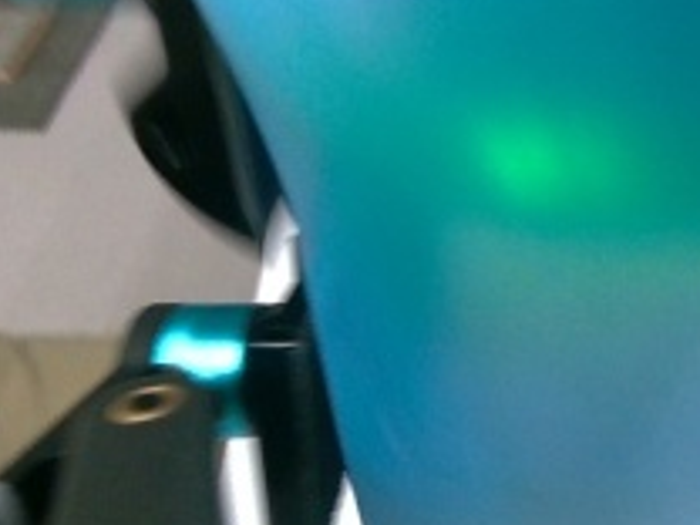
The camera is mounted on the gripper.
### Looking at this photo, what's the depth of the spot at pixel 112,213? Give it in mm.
1339

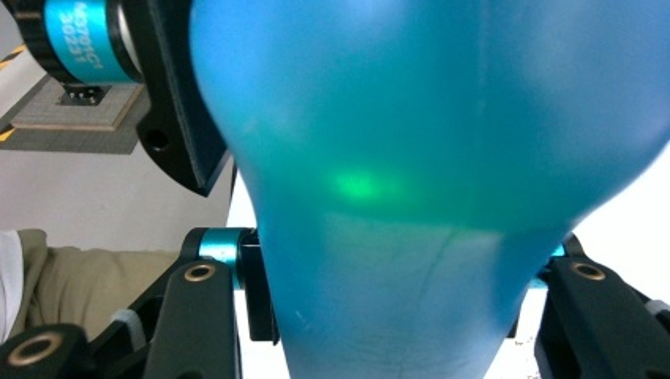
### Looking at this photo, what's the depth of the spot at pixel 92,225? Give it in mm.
1156

